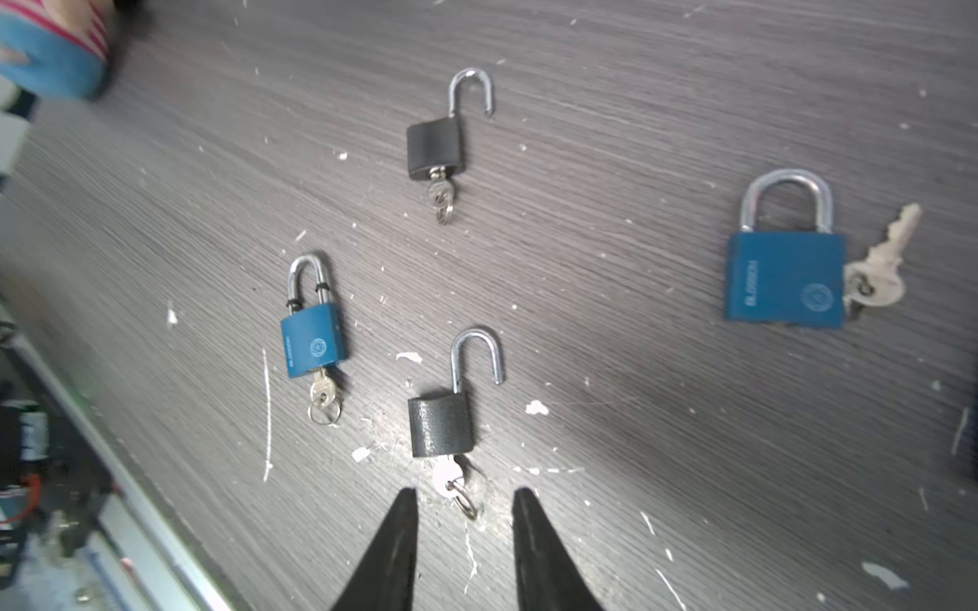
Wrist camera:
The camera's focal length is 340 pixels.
Operator: Compute the left/right, up/down and forward/back components of the move to the key @ <867, 289>, in the hand frame. [centimetres]
Robot: 16.2 cm to the right, 3.3 cm up, 6.2 cm forward
Operator: How far off are the gripper fingertips from the blue padlock @ <782, 266>? [centimetres]
Robot: Roughly 14.9 cm
